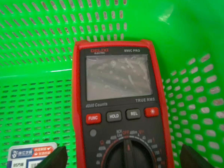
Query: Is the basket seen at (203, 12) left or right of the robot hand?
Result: Right
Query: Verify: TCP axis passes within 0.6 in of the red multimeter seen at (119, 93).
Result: No
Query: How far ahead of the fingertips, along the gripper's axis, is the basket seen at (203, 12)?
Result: Around 3 cm
